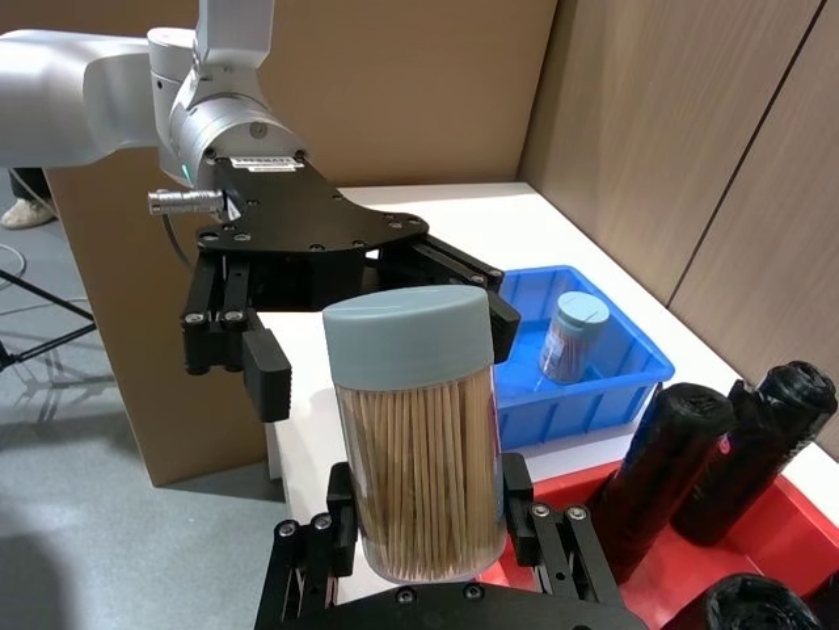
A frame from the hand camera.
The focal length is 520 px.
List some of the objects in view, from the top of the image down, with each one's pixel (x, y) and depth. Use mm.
- blue plastic bin: [625, 365], 497 mm
- black plastic bag roll: [788, 410], 313 mm
- black plastic bag roll: [678, 431], 276 mm
- red plastic bin: [783, 537], 361 mm

